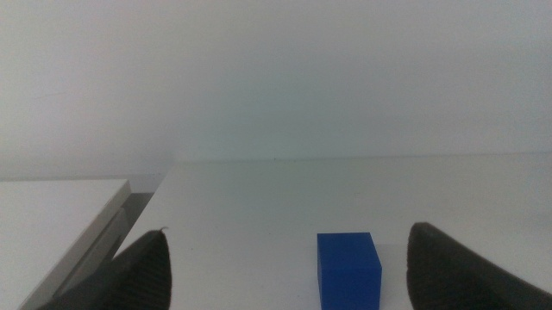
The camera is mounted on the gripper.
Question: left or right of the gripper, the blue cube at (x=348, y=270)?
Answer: right

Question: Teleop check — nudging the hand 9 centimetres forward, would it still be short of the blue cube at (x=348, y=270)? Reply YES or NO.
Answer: YES.

